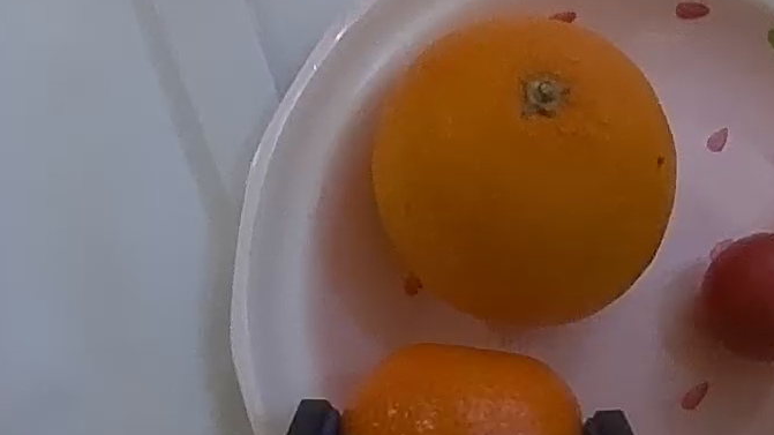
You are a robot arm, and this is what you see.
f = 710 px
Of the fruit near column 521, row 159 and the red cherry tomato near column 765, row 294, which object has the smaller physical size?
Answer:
The red cherry tomato.
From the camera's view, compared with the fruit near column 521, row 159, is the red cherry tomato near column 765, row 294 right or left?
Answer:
Right.
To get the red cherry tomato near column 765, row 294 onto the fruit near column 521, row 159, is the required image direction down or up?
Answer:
Up.
